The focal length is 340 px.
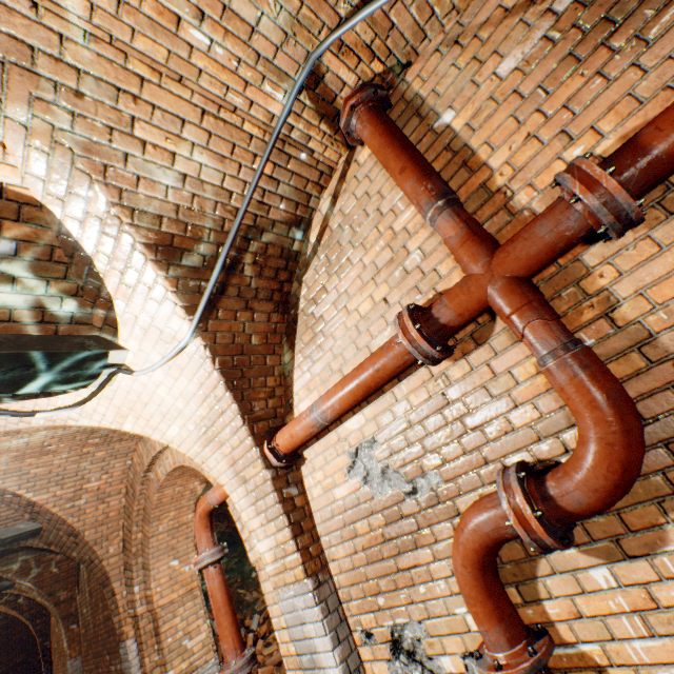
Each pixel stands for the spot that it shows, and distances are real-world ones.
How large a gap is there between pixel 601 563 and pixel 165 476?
16.9 ft

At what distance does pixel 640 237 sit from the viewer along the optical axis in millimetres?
1433

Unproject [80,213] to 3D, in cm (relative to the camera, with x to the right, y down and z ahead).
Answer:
(-145, -70, 191)

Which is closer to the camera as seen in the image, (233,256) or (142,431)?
(233,256)

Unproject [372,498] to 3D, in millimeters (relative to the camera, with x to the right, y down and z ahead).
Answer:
(247, 1133, 2361)

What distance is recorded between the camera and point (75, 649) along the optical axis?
8.08m

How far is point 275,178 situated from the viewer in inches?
94.6

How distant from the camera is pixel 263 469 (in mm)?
2713

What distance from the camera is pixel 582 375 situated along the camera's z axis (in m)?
1.40

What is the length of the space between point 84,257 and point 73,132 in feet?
2.44

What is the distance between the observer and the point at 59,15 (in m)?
1.39

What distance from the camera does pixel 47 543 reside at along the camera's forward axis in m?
5.96

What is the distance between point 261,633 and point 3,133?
997 cm

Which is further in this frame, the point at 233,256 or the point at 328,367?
the point at 328,367

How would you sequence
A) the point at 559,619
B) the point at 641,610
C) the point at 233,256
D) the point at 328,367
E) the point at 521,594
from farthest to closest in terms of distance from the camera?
the point at 328,367 → the point at 233,256 → the point at 521,594 → the point at 559,619 → the point at 641,610

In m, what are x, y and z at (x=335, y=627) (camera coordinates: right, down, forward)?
(-0.01, 2.10, 2.44)

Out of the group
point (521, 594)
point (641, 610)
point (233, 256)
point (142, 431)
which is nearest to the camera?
point (641, 610)

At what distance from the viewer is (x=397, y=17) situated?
6.28 feet

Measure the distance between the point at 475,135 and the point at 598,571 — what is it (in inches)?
89.2

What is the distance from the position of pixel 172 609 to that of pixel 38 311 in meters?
5.39

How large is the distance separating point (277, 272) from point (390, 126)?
4.39 feet

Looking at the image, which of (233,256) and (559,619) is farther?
(233,256)

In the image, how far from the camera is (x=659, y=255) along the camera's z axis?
139 centimetres
